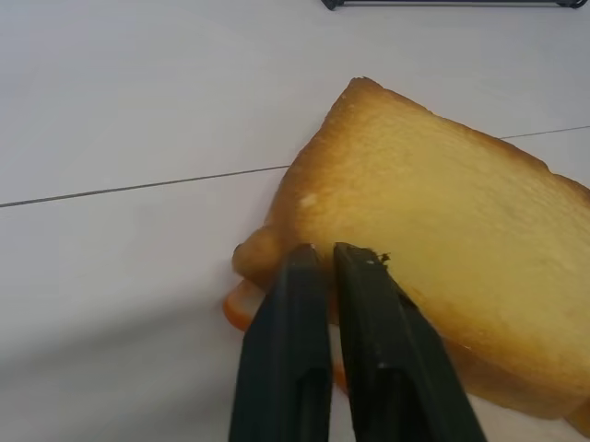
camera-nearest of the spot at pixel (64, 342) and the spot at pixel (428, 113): The spot at pixel (64, 342).
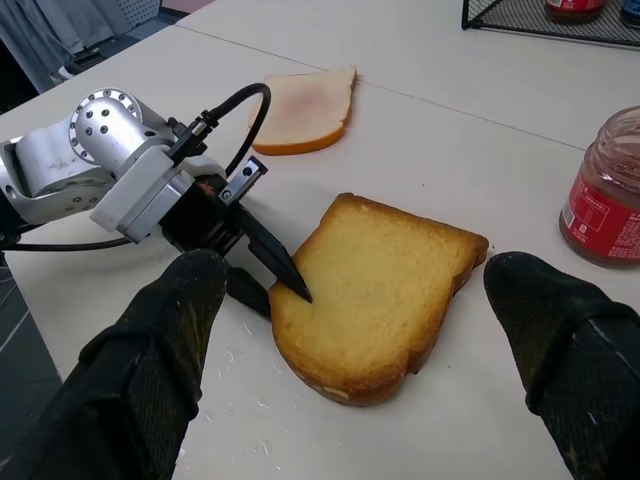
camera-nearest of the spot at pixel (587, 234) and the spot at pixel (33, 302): The spot at pixel (587, 234).
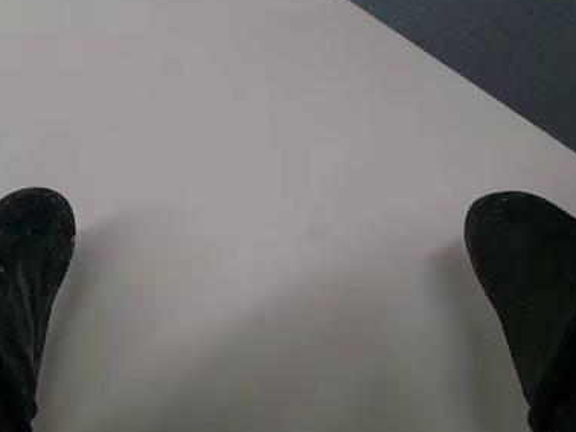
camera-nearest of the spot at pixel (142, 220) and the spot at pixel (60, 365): The spot at pixel (60, 365).
